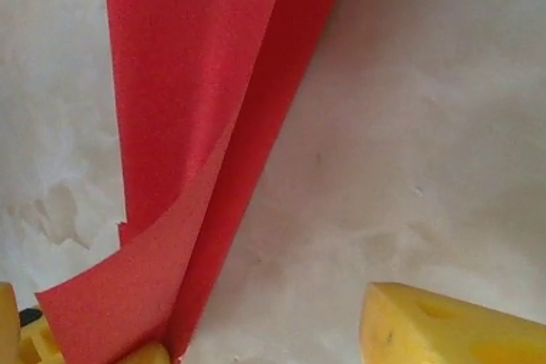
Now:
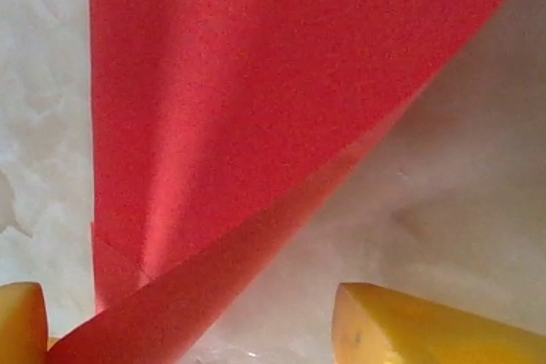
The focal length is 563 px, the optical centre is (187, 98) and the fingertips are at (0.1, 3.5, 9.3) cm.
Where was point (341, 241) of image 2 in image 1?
[366, 247]
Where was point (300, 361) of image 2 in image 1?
[328, 355]
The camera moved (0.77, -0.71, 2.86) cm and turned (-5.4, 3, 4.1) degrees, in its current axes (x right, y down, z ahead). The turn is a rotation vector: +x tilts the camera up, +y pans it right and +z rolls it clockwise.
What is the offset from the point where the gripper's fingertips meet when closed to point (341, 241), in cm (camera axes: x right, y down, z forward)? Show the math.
Same point in image 1: (366, 247)
Lens distortion: small
Without the rotation = (366, 247) rotated by (5.4, -3, -4.1) degrees = (339, 178)
Parallax in y = 178 - 241 = -63 px
Pixels from centre = 178 - 98 = 80 px
Depth = (focal length * move down - pixels from centre * move ahead) / parallax = (563 * (-0.71) - 80 * 2.86) / (-63) = (-399.73 - 228.8) / (-63) = -628.53 / (-63) = 10.0 cm
Right of the camera = (x - centre x) * depth / focal length = (341 - 187) * 10.0 / 563 = 2.7 cm
Down from the camera = (y - centre y) * depth / focal length = (241 - 98) * 10.0 / 563 = 2.5 cm
Offset = (right, down, depth) - fingertips = (2.7, 2.5, 10.0) - (0.1, 3.5, 9.3) = (2.6, -1.0, 0.7) cm
Between the fingers? maybe
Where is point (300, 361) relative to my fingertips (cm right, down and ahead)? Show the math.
Same point in image 1: (328, 355)
Lens distortion: small
Without the rotation = (328, 355) rotated by (5.4, -3, -4.1) degrees = (308, 282)
Parallax in y = 282 - 361 = -79 px
Pixels from centre = 282 - 98 = 184 px
Depth = (focal length * move down - pixels from centre * move ahead) / parallax = (563 * (-0.71) - 184 * 2.86) / (-79) = (-399.73 - 526.24) / (-79) = -925.97 / (-79) = 11.7 cm
Right of the camera = (x - centre x) * depth / focal length = (300 - 187) * 11.7 / 563 = 2.3 cm
Down from the camera = (y - centre y) * depth / focal length = (361 - 98) * 11.7 / 563 = 5.5 cm
Offset = (right, down, depth) - fingertips = (2.3, 5.5, 11.7) - (0.1, 3.5, 9.3) = (2.2, 2.0, 2.4) cm
Between the fingers? no
